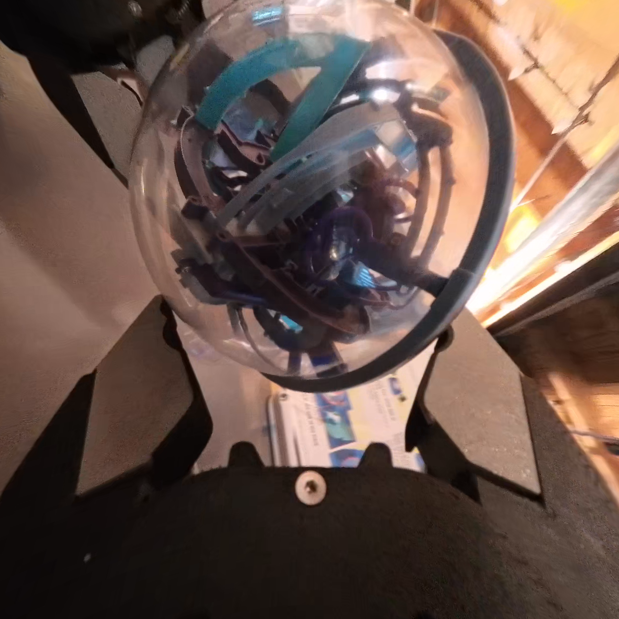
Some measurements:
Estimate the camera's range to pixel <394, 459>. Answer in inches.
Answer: approx. 15.4 in
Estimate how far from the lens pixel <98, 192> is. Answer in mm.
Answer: approx. 230 mm
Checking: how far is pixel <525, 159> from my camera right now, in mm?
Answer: approx. 3002 mm
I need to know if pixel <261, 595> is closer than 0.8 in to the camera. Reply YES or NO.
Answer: NO
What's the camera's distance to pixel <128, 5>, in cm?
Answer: approx. 12.5 cm
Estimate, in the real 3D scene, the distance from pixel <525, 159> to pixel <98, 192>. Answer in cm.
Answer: approx. 418.6 cm
